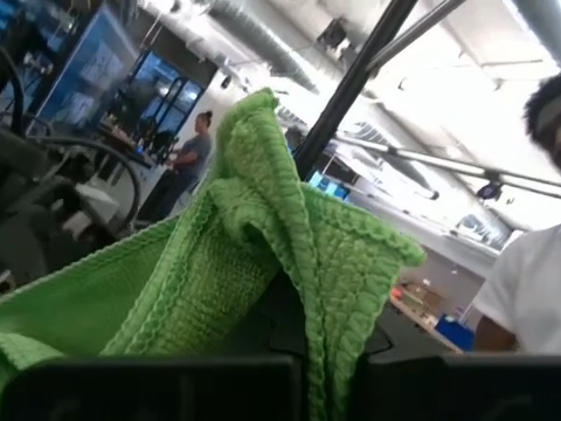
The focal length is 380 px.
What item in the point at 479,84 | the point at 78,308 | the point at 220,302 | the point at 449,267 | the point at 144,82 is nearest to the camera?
the point at 220,302

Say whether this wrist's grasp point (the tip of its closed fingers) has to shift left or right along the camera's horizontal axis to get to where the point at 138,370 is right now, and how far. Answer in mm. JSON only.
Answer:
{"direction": "left", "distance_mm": 21}

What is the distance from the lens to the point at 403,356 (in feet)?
0.187

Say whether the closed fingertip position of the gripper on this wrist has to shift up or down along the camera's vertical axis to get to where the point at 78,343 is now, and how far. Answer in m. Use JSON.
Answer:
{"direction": "down", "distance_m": 0.024}

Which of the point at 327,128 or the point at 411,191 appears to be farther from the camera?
the point at 411,191

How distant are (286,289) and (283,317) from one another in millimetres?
13

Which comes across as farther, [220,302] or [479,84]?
[479,84]

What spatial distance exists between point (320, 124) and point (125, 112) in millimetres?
3789

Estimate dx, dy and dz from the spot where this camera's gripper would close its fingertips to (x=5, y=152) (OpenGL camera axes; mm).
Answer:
(-191, 59, -137)

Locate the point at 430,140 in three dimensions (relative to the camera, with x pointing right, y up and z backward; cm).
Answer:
(172.4, 79.8, -438.2)

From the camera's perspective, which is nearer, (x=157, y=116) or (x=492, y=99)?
(x=492, y=99)

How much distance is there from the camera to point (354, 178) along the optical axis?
194.80 inches

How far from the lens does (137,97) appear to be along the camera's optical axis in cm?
403.5

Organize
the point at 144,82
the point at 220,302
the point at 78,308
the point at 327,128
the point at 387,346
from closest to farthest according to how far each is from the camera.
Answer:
the point at 387,346, the point at 220,302, the point at 78,308, the point at 327,128, the point at 144,82

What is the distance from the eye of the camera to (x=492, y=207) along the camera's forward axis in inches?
187.20

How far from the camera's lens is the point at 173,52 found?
436.4cm

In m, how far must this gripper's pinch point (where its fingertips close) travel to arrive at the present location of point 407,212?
5.112

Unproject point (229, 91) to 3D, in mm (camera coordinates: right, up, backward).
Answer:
(-606, 1411, -4503)

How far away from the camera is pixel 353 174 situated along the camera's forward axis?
4.935 meters

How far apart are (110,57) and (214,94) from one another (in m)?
3.444

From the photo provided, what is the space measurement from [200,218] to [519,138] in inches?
159.50

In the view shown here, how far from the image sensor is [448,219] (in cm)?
482.8

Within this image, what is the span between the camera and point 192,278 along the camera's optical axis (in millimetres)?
94

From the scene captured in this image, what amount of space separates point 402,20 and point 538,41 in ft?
5.390

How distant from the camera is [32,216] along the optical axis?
0.639 feet

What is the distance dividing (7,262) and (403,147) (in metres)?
4.587

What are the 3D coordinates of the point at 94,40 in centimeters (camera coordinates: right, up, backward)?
(-49.1, 44.8, -98.3)
